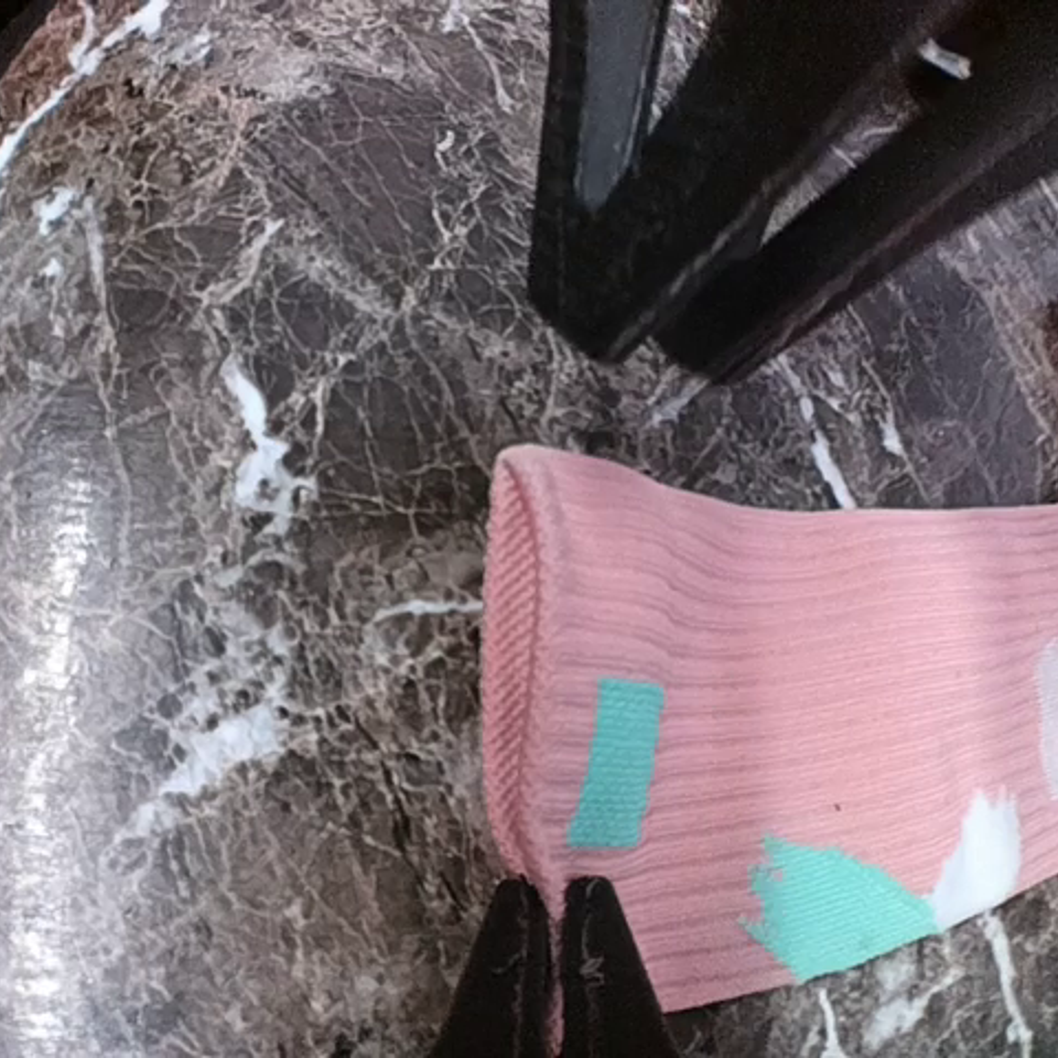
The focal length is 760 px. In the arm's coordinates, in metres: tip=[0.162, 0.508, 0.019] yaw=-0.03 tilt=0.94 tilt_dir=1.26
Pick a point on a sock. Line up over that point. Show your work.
Sock: pixel (823, 732)
Spot straight below the gripper: (552, 914)
Offset right in the image: about 0.050 m
Offset up in the image: about 0.028 m
Image right, in the arm's axes = (cos(yaw), sin(yaw)) = (cos(-0.03), sin(-0.03)) = (1.000, -0.030)
Image up, in the arm's axes = (-sin(yaw), cos(yaw)) = (0.030, 1.000)
Move = offset right * image right + offset up * image up = 0.050 * (1.000, -0.030) + 0.028 * (0.030, 1.000) = (0.051, 0.026) m
Goal = tip + move = (0.162, 0.508) + (0.051, 0.026) = (0.213, 0.534) m
Distance to move = sqrt(0.051^2 + 0.026^2) = 0.057 m
Already lined up (within 0.02 m)? 0.057 >= 0.02, so no
